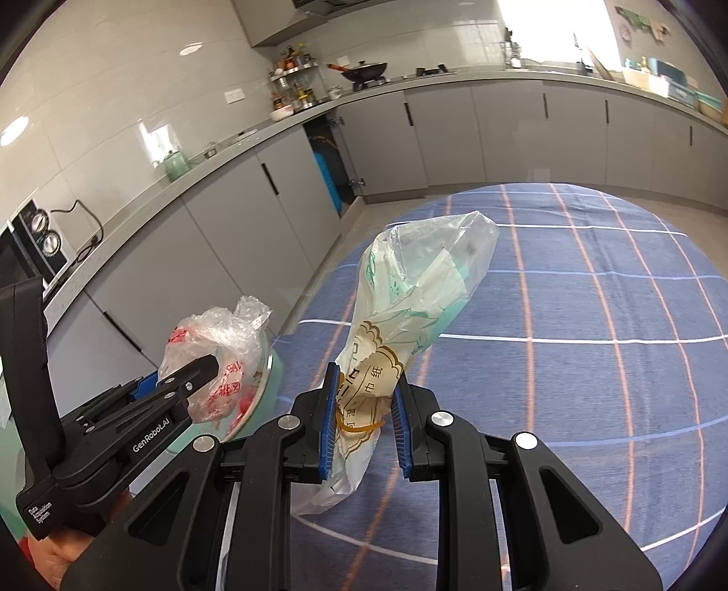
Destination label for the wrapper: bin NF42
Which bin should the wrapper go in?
Bin NF42
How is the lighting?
Bright, with some glare
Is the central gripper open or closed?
It is partly closed, with its jaws around a plastic wrapper.
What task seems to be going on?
Someone seems to be handling or tidying up plastic packaging in a kitchen.
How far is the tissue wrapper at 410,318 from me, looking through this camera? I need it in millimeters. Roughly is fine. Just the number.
107
